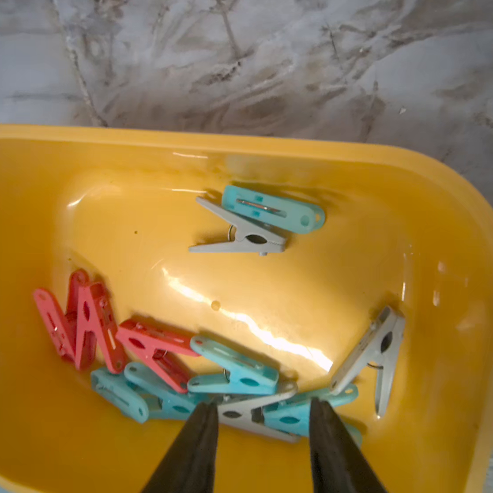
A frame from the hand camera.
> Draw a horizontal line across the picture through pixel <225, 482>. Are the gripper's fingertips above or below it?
Above
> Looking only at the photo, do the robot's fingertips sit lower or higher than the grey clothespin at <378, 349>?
Lower
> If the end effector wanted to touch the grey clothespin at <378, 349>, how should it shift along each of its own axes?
Right 0.059 m; down 0.028 m; forward 0.057 m
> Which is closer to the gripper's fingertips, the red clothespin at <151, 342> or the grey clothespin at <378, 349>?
The grey clothespin
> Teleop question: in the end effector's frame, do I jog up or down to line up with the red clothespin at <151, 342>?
Down
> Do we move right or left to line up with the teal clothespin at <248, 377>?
Left
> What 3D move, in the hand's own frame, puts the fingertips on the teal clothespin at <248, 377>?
Left 0.010 m; down 0.052 m; forward 0.061 m
